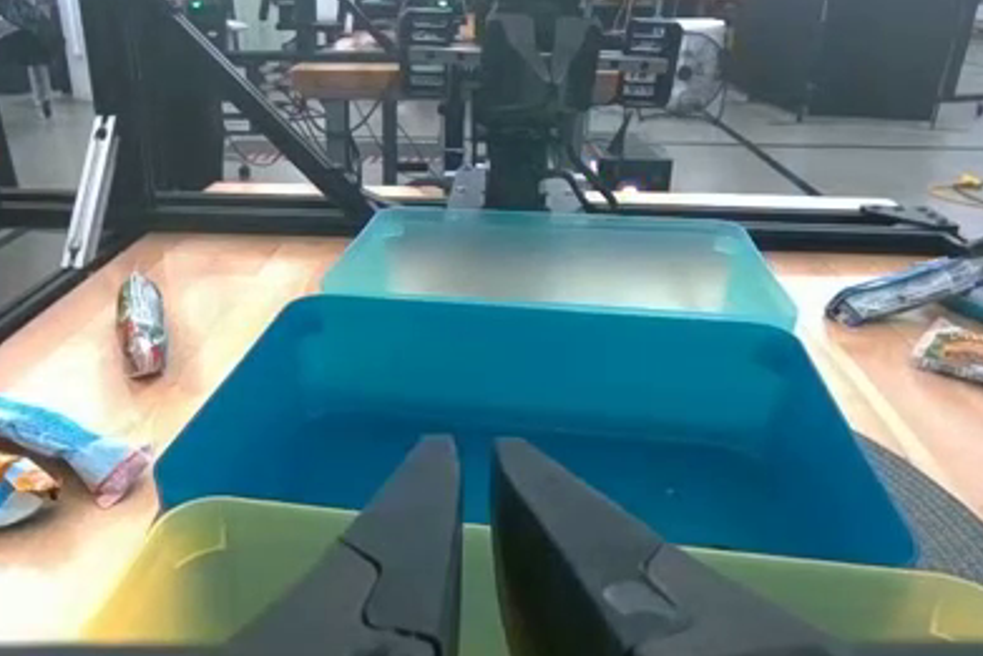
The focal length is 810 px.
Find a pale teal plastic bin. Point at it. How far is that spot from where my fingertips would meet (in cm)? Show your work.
Where the fingertips would meet: at (482, 483), depth ≈ 10.9 cm
Pale teal plastic bin: at (664, 265), depth ≈ 48.3 cm
Ahead = object depth − fingertip depth = 48.3 − 10.9 = 37.4 cm
Right of the fingertips ≈ 14.5 cm
Down from the fingertips ≈ -6.6 cm
Total distance = √(ahead² + right² + down²) = √(37.4² + 14.5² + (-6.6)²) = 40.7 cm
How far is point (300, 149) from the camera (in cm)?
72.8
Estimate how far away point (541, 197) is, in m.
0.716
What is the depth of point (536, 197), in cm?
71.3
